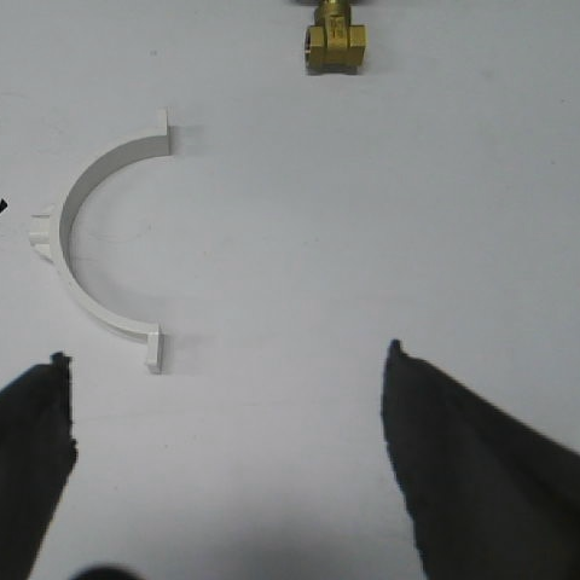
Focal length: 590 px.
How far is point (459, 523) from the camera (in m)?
0.09
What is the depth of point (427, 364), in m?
0.11
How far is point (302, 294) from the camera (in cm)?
32.1
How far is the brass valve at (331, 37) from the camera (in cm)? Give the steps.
Actual size ≈ 3.7 cm
Edge pixels: (306, 37), (366, 37)
Size in the image = 366 - 306 = 60 px
Depth = focal length · actual size / size in the image = 590 · 3.7 / 60 = 36.4 cm
